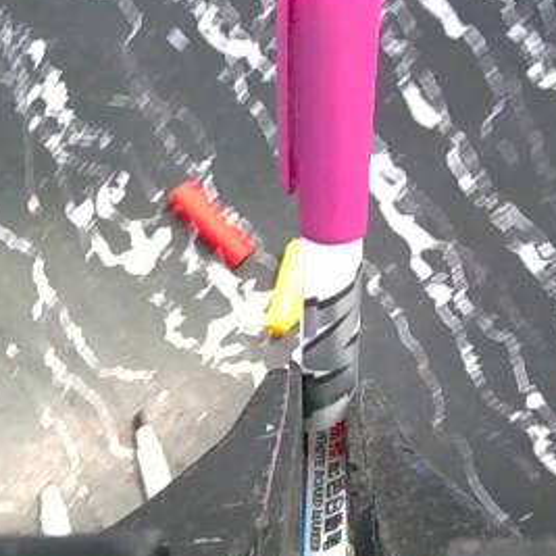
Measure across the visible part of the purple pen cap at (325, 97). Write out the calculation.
True size ≈ 1.4 cm
Opposite edges: (277, 94), (373, 101)
Apparent size = sqrt((373 - 277)^2 + (101 - 94)^2) = 96 px
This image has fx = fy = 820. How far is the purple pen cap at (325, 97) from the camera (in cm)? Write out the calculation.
Depth = focal length * true size / apparent size = 820 * 1.4 / 96 = 12.0 cm
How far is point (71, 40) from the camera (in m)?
0.37
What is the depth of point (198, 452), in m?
0.31
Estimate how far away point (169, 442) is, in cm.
31.7
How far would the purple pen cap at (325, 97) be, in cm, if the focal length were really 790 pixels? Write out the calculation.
Depth = focal length * true size / apparent size = 790 * 1.4 / 96 = 11.5 cm
